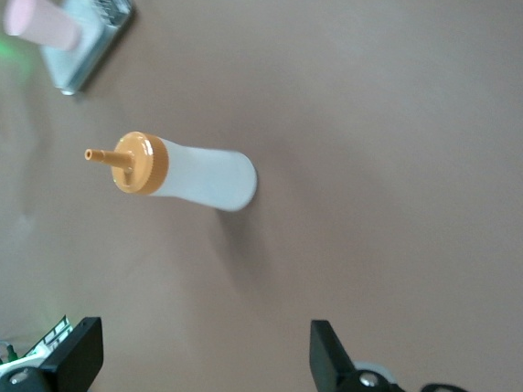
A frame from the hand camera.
If I push the orange cap located at <140, 160> from its left side, will it move away from the centre or toward the centre of the photo?
A. away from the centre
B. toward the centre
Answer: B
Is the gripper's left side, from the camera's view, the side facing the orange nozzle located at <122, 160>?
A. no
B. yes
Answer: B
